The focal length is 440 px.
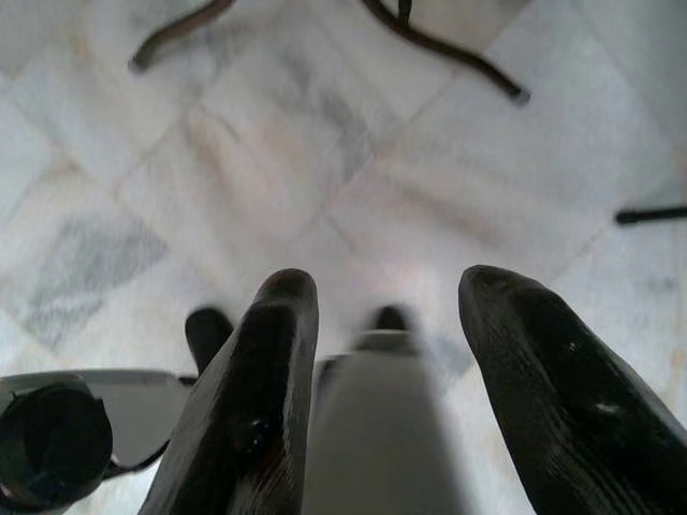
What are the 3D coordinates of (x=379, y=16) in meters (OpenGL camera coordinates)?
(0.042, 0.280, -0.522)

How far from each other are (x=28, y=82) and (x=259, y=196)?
1.477 ft

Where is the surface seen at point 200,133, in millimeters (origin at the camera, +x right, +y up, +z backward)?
(-234, 189, -703)

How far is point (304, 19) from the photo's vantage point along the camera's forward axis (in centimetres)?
71.3

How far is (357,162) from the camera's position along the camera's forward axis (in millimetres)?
680

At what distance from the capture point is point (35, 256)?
0.697m

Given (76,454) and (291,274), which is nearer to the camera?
(291,274)

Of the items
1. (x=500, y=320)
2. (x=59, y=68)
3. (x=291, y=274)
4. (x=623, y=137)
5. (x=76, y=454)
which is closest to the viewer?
(x=500, y=320)

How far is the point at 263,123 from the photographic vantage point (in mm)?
698

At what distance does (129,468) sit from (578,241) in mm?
630

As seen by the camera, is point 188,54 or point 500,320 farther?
point 188,54

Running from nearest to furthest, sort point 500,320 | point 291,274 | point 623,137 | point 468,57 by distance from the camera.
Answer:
point 500,320 → point 291,274 → point 468,57 → point 623,137

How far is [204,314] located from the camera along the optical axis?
0.659 meters

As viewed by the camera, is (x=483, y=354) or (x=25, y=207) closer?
(x=483, y=354)

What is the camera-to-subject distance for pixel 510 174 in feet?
2.170

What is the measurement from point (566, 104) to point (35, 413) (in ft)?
2.443

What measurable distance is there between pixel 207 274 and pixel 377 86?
398mm

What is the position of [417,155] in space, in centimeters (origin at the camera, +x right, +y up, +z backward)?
(11.2, 14.7, -67.4)

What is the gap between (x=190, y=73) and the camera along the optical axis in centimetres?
71.7

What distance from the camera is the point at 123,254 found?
68.8cm

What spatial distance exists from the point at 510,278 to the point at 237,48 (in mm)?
742

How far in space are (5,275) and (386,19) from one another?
697 mm

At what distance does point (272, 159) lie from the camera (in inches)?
27.18
